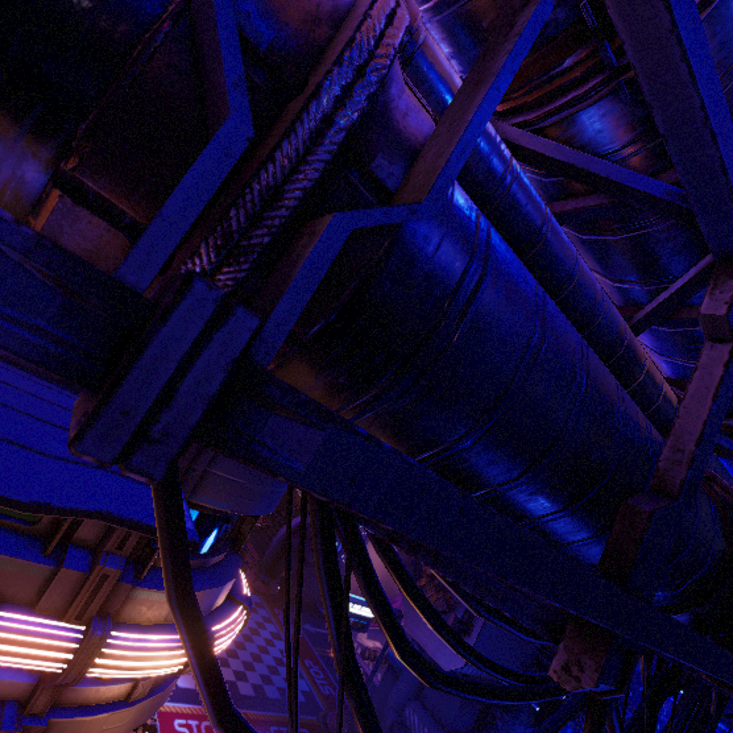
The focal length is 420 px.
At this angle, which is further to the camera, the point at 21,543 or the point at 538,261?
the point at 21,543

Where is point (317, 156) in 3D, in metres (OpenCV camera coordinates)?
(-0.12, -0.50, 0.98)

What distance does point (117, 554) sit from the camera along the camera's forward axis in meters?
7.36

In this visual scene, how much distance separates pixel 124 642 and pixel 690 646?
8.30m

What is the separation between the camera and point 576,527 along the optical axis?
8.33ft

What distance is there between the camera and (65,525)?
7.12 m

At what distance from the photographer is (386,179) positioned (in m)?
1.24

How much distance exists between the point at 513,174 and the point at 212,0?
2.34 metres

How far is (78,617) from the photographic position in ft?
23.2

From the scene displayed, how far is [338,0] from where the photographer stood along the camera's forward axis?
113cm

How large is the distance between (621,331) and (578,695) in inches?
158

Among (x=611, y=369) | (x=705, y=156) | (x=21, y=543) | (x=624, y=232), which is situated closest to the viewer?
(x=705, y=156)

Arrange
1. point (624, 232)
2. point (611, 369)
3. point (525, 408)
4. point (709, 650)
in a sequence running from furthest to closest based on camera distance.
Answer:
point (611, 369) > point (624, 232) > point (709, 650) > point (525, 408)

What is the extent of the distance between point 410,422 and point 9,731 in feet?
30.8

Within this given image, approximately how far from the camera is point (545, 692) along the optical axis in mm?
3650

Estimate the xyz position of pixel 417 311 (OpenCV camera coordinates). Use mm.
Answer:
(177, -194, 1474)

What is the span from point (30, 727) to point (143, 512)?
6555mm

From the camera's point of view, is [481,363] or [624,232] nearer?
[481,363]

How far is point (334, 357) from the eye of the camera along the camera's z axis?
1.48m

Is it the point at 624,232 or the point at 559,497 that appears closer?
the point at 559,497

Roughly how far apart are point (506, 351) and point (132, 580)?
27.9 feet

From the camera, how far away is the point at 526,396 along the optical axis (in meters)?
1.87

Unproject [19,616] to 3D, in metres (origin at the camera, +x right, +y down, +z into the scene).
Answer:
(-5.35, 3.84, 6.56)
